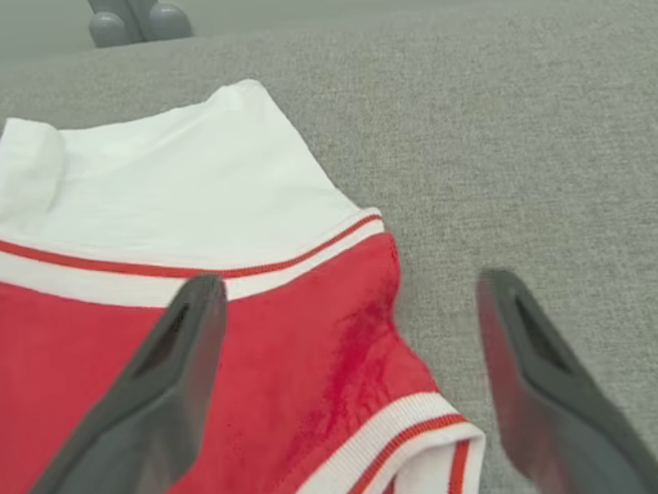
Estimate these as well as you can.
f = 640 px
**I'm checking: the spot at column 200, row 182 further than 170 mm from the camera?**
yes

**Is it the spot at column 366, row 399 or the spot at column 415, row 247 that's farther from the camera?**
That's the spot at column 415, row 247.

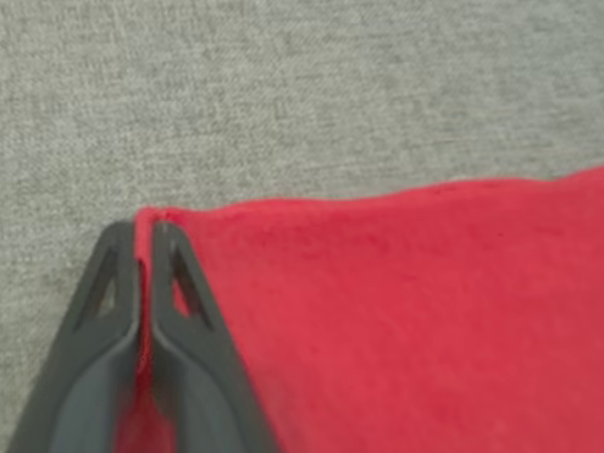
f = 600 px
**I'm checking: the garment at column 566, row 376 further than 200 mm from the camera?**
no

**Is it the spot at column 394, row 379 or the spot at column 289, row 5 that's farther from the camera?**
That's the spot at column 289, row 5.

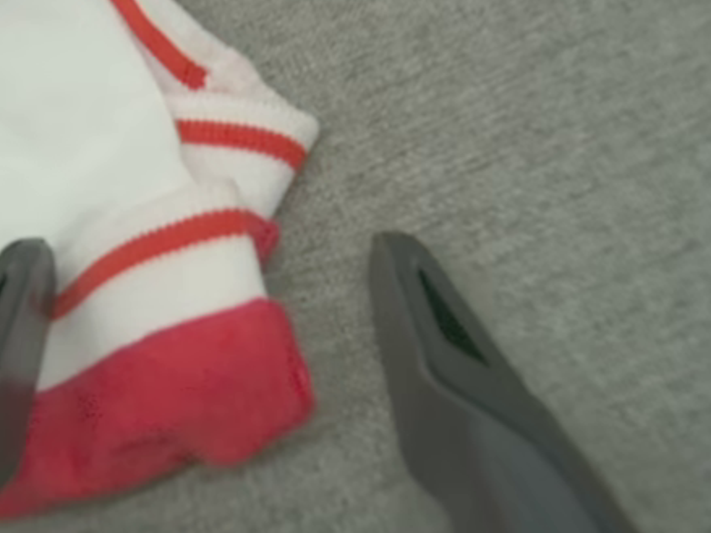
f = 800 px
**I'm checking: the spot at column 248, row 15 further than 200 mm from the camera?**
no

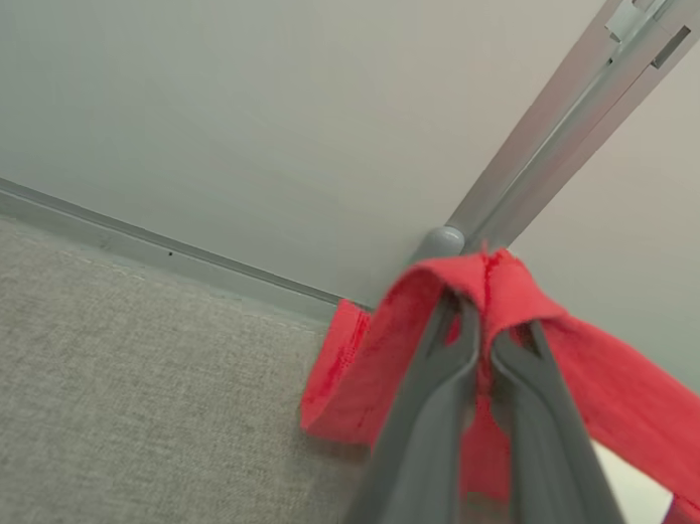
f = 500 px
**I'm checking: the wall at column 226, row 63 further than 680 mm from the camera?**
no

